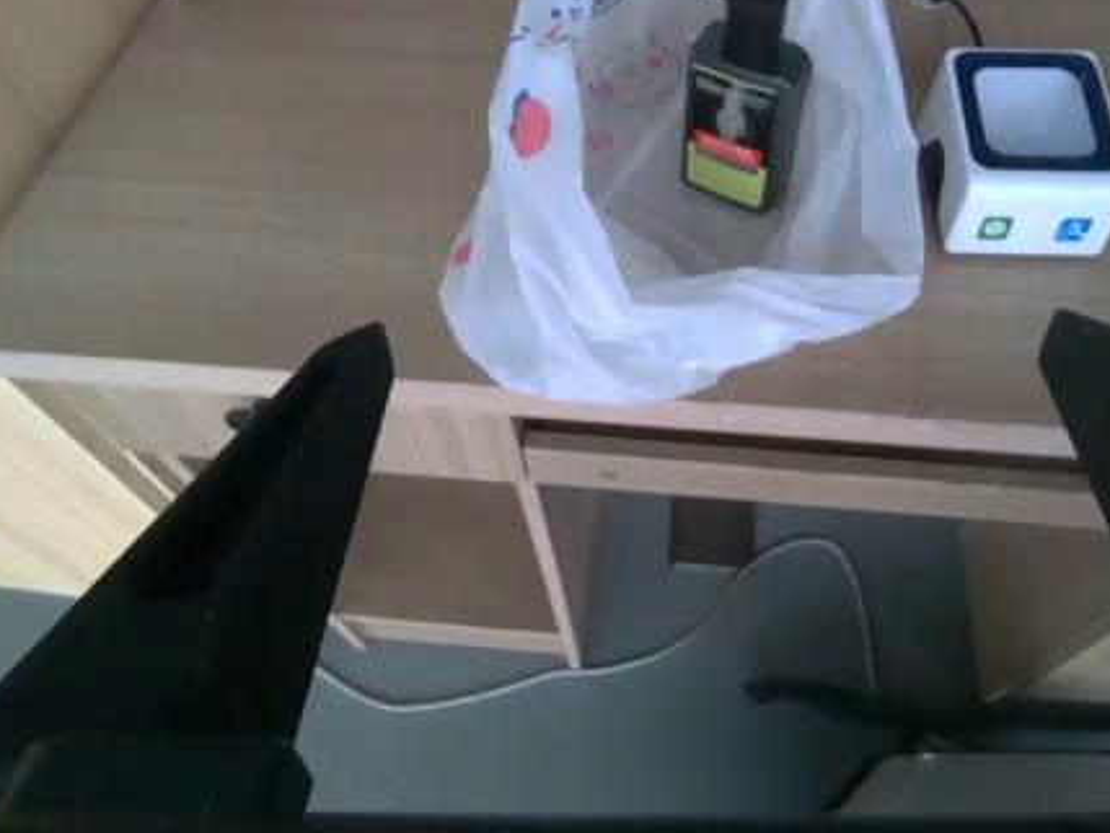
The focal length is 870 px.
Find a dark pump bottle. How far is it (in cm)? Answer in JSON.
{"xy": [751, 68], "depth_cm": 45.5}
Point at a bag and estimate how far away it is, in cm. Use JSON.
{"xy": [601, 288], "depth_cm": 36.7}
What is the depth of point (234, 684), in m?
0.085
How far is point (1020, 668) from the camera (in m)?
0.949
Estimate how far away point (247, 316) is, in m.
0.491
